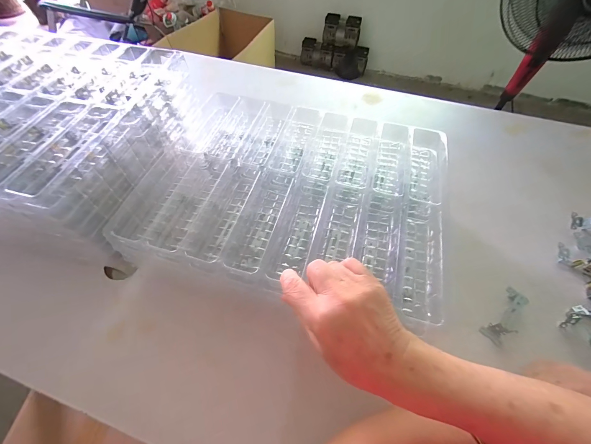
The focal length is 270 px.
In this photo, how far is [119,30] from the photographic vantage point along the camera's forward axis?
6.064 ft

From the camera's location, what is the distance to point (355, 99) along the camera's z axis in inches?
29.12

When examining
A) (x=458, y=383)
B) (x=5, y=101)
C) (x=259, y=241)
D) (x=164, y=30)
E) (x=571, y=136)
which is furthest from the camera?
(x=164, y=30)

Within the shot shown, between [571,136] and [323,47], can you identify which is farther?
[323,47]

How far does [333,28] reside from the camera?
2.11 m

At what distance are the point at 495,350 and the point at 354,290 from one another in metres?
0.31

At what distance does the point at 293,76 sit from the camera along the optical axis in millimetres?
831

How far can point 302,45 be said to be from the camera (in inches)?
95.35

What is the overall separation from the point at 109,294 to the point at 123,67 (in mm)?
379

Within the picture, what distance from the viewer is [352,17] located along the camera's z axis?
210.7 centimetres

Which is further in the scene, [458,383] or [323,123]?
[323,123]

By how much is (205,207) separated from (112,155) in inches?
5.84

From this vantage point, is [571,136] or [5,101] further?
[571,136]

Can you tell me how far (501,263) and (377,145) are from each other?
0.990 ft

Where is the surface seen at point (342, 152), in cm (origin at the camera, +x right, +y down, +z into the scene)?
(8.1, -12.0, 46.0)

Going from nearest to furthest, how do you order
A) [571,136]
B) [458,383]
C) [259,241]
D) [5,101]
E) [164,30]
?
[458,383], [259,241], [5,101], [571,136], [164,30]

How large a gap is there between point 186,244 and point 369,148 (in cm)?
33.8

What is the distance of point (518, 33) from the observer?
0.85 m

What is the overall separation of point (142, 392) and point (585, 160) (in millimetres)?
1008

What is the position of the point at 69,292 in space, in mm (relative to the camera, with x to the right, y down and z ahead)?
(-370, 114, 435)

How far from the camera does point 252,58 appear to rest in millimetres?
1749

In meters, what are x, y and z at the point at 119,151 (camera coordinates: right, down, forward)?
(-0.256, -0.102, 0.387)

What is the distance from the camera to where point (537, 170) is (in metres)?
0.65
